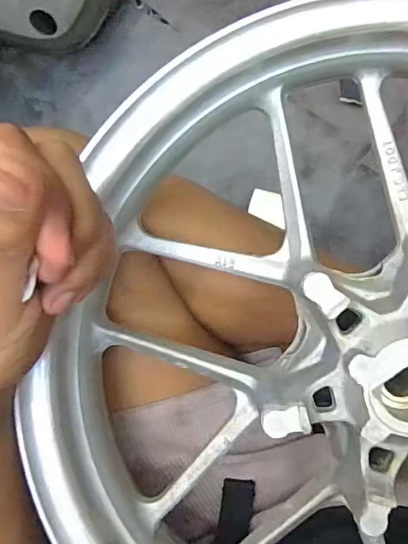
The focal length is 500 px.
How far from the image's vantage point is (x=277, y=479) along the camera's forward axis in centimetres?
36.8

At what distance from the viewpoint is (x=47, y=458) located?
0.851 feet

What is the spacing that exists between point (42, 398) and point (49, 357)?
0.80 inches

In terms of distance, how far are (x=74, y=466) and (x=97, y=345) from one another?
0.203 feet

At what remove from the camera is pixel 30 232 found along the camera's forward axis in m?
0.162

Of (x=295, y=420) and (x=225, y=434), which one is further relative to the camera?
(x=225, y=434)

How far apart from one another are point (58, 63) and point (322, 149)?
274 mm

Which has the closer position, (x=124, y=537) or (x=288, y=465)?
(x=124, y=537)

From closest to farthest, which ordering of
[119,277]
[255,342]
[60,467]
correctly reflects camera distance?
[60,467] → [119,277] → [255,342]

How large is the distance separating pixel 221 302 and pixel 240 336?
3.6 centimetres

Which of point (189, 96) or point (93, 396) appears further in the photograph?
point (93, 396)

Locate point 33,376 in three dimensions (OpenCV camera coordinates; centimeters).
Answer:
(-8.2, 5.1, 25.6)

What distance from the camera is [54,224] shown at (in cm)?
17.0

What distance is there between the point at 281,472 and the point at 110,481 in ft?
0.467

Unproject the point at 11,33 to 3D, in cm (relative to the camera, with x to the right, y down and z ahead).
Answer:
(-16.7, -21.1, 45.0)

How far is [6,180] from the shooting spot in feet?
0.483

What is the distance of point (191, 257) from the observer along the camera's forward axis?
0.278 m

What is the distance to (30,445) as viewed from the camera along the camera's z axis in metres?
0.257

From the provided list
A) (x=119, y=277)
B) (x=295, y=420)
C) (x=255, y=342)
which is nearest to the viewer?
(x=295, y=420)

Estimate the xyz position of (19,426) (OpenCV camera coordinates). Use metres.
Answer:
(-0.089, 0.075, 0.256)

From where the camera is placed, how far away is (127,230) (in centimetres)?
27.6

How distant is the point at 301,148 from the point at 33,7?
0.264 m

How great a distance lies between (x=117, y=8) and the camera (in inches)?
19.15
